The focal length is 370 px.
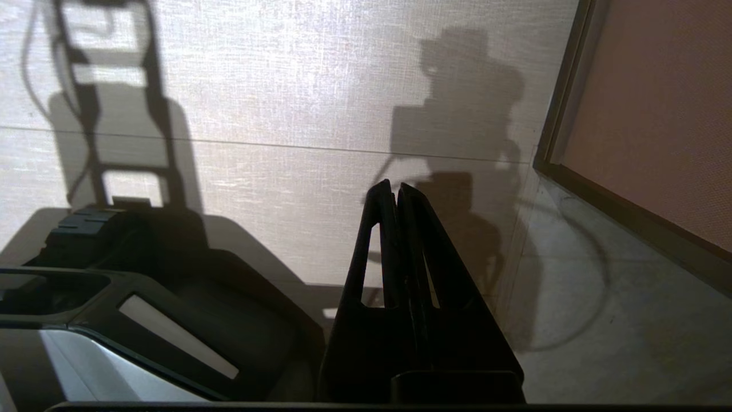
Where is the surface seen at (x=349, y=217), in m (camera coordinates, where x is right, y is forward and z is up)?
(-0.025, 0.488, -0.016)

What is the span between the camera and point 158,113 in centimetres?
44.1

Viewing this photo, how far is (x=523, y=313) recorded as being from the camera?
0.54 metres

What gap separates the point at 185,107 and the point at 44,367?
0.953 ft

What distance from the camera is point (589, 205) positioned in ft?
1.17

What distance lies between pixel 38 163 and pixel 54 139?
4.3cm

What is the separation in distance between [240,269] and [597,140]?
459 mm

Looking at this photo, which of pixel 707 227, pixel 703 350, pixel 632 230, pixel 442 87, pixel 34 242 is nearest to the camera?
pixel 707 227

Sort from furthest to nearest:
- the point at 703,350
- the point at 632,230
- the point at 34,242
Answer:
the point at 703,350, the point at 34,242, the point at 632,230

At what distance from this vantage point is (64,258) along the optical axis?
37.7cm

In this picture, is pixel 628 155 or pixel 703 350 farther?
pixel 703 350

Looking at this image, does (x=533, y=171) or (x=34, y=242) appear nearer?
(x=533, y=171)

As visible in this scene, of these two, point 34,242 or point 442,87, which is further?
point 34,242

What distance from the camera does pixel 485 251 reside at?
500mm

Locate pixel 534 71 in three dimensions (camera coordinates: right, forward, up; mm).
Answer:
(189, 417, 152)

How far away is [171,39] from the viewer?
1.347ft

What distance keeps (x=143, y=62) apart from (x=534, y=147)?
0.47 m

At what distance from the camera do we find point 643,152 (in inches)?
11.81

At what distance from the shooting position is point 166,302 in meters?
0.33

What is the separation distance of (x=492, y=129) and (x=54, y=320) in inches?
17.63

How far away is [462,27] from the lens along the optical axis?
1.319ft

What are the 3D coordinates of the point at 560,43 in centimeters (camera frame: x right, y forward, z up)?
(21.3, 40.6, 17.9)

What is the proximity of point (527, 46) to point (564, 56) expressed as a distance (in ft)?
0.14
